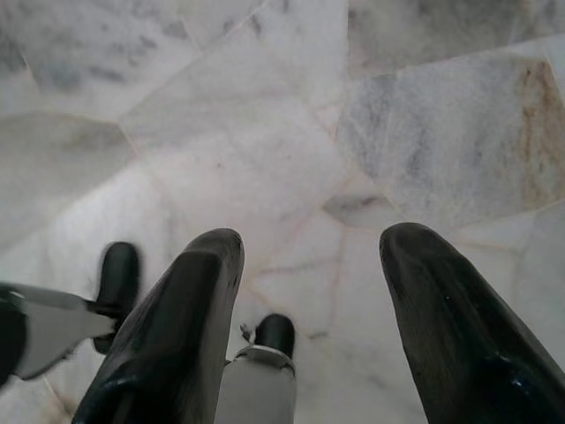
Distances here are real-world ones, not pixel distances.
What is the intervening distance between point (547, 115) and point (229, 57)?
0.610 metres

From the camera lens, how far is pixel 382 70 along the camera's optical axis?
26.73 inches

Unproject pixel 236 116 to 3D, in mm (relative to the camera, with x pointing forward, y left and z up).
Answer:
(681, 87, 172)

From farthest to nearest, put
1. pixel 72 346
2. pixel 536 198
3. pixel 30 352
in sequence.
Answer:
pixel 536 198, pixel 72 346, pixel 30 352

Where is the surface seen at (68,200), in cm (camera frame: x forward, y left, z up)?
(67.3, 40.3, 1.2)

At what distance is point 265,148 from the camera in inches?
26.51

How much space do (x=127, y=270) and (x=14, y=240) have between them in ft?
0.958

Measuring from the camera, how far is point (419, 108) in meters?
0.670

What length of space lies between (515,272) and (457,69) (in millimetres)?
390

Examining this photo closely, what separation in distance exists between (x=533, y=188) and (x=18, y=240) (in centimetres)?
96.1

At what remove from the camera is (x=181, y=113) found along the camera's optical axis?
685 millimetres

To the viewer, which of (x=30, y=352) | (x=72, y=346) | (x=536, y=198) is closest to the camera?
(x=30, y=352)

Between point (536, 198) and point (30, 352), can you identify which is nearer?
point (30, 352)

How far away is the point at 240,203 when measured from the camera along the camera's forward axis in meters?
0.665

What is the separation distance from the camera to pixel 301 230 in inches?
25.83

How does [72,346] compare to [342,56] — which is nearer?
[72,346]

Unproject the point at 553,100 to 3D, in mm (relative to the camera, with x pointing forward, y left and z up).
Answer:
(664, -508, 198)

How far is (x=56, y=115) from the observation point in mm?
692

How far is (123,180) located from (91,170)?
2.56 inches

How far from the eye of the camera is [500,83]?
0.670 m

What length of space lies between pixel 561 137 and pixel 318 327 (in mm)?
568

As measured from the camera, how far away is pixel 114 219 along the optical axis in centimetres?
66.7

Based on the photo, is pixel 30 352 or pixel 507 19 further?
pixel 507 19
